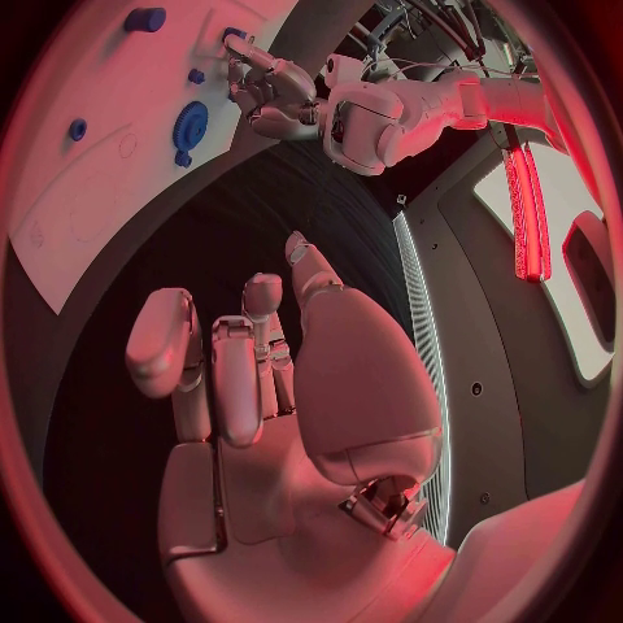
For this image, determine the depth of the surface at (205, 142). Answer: 21.9 cm
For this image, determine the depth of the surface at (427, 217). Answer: 203.2 cm
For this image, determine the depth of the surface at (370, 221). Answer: 191.2 cm
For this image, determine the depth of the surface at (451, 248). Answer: 149.9 cm
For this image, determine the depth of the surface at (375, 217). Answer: 211.5 cm
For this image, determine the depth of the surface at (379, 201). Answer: 259.0 cm
